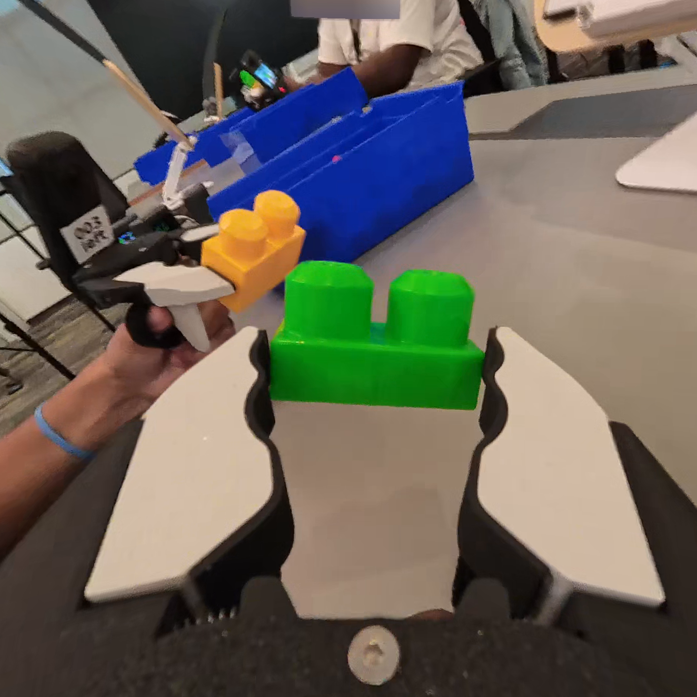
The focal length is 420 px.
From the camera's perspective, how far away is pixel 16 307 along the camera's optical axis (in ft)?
14.209

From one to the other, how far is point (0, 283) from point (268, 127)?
4514 millimetres

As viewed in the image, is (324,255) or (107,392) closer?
(107,392)

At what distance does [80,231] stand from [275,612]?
0.347 meters

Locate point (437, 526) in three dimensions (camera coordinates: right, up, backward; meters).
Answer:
(0.044, -0.087, -0.200)

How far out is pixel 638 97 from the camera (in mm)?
480

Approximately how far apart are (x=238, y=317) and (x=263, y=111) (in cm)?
75.0

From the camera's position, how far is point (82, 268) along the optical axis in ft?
1.079

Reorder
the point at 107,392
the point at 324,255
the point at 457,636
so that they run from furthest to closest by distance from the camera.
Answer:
the point at 324,255
the point at 107,392
the point at 457,636

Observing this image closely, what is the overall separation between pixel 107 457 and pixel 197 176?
1.671 m

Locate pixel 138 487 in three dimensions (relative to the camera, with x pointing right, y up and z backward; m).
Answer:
(-0.036, -0.024, -0.076)

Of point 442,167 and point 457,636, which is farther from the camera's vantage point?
point 442,167

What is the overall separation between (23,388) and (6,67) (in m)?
2.877

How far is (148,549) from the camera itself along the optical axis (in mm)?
66

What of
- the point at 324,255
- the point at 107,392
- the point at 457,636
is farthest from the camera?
the point at 324,255

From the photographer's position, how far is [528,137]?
53.9 centimetres

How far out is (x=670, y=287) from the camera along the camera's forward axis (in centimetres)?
24.6

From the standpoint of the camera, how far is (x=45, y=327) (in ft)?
13.678

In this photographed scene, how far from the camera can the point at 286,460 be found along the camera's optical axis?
286 mm

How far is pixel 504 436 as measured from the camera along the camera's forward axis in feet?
0.273

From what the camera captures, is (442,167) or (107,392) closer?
(107,392)

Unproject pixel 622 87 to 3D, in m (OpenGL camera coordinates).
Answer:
(0.352, 0.334, -0.528)

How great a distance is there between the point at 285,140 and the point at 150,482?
37.79 inches
